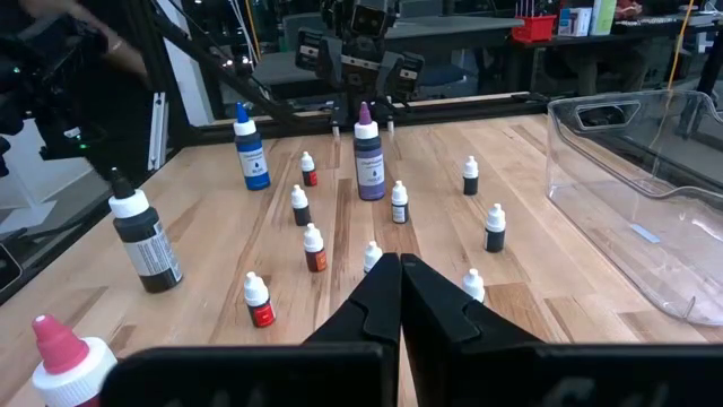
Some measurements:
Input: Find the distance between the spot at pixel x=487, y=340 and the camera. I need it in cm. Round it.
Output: 6
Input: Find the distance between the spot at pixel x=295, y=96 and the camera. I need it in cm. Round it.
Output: 109
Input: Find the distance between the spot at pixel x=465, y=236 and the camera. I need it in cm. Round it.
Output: 38
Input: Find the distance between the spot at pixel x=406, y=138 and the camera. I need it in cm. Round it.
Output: 65
